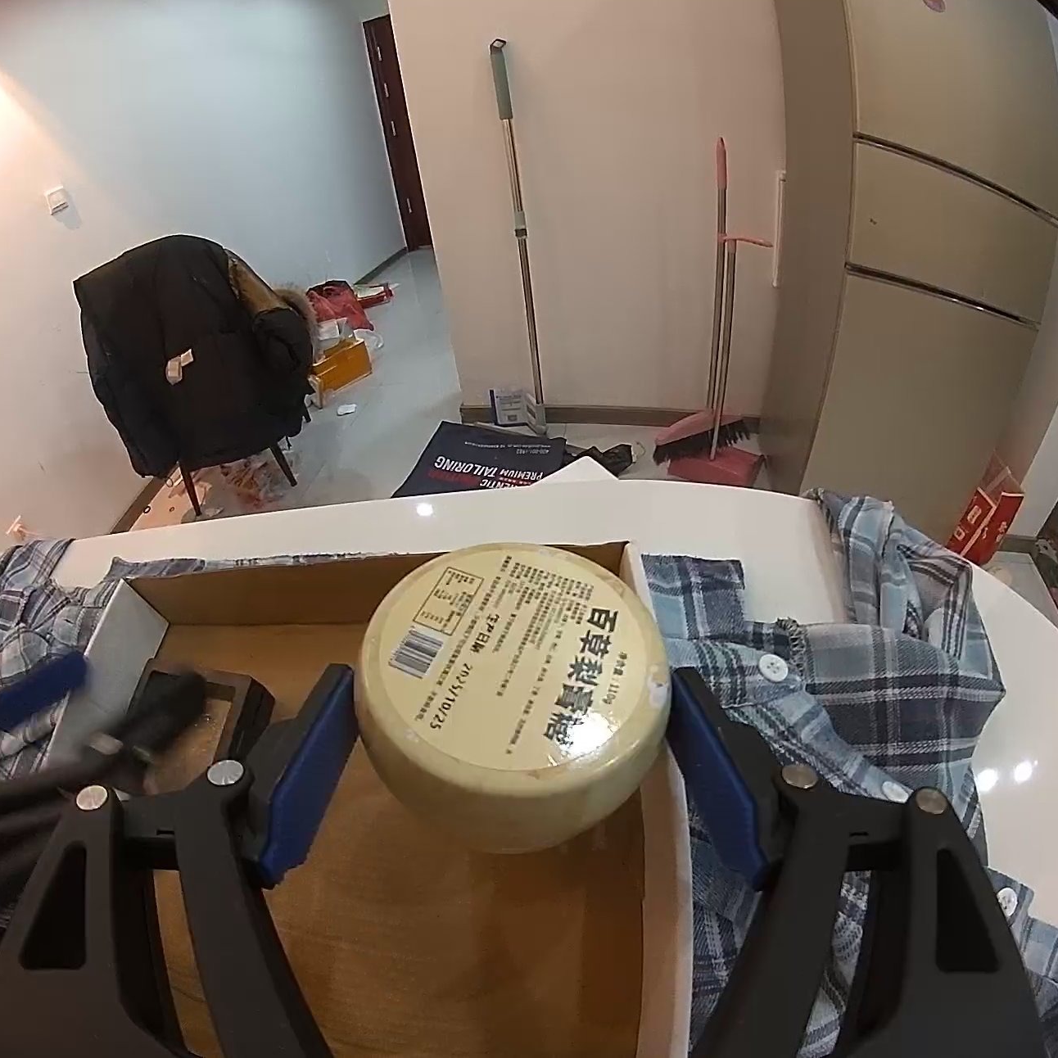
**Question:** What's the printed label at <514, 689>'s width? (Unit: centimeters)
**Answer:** Roughly 6cm.

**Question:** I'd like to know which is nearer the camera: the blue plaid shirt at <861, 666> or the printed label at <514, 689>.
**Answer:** The printed label is the nearer one.

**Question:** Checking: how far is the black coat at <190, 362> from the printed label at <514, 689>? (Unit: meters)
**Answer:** That's roughly 1.32m.

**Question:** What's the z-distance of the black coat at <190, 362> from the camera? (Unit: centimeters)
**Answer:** 103cm, roughly.

